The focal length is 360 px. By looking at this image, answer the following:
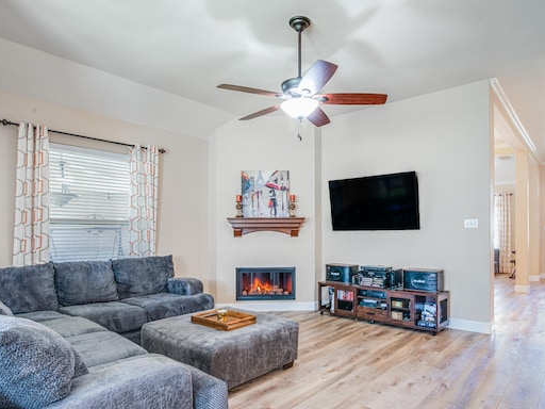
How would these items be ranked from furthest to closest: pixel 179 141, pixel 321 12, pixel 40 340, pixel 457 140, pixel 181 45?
pixel 179 141
pixel 457 140
pixel 181 45
pixel 321 12
pixel 40 340

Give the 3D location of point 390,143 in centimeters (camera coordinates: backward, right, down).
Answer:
(-496, 161, -84)

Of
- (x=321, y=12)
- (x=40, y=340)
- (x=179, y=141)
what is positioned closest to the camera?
(x=40, y=340)

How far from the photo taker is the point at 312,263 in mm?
5424

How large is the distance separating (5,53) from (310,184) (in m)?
3.84

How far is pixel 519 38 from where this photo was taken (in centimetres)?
327

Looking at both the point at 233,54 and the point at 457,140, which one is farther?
the point at 457,140

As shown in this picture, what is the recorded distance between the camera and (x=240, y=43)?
3.45 metres

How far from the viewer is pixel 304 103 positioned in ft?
9.95

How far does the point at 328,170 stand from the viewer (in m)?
5.56

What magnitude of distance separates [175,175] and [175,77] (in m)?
1.47

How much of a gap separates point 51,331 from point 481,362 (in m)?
3.38

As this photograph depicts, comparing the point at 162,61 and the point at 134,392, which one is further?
the point at 162,61

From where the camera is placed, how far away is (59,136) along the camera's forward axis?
163 inches

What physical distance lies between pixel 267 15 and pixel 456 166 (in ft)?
9.44

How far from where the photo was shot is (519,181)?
7153mm

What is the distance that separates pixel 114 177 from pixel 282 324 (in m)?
2.95

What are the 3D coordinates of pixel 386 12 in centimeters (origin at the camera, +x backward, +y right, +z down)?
(-290, 91, -153)

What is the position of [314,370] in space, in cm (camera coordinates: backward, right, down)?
(-306, 36, 140)

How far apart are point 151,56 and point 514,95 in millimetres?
4415

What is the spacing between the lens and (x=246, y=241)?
544 centimetres

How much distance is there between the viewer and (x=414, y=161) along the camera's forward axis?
15.5 ft

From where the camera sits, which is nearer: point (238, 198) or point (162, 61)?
point (162, 61)
